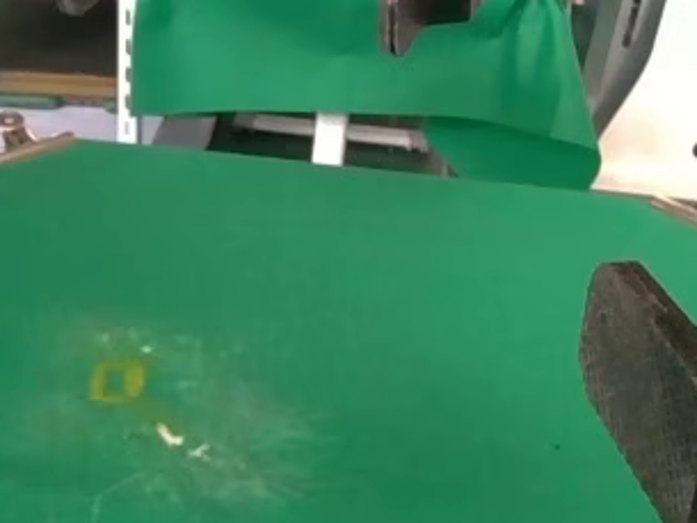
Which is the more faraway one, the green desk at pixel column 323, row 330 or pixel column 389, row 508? The green desk at pixel column 323, row 330.
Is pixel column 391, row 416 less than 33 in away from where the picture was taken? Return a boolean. True
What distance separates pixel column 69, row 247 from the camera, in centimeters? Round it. About 68 cm.
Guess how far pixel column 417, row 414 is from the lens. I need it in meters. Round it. About 0.59 m.
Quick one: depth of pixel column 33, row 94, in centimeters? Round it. About 172 cm.
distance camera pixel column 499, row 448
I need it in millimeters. About 579 mm.
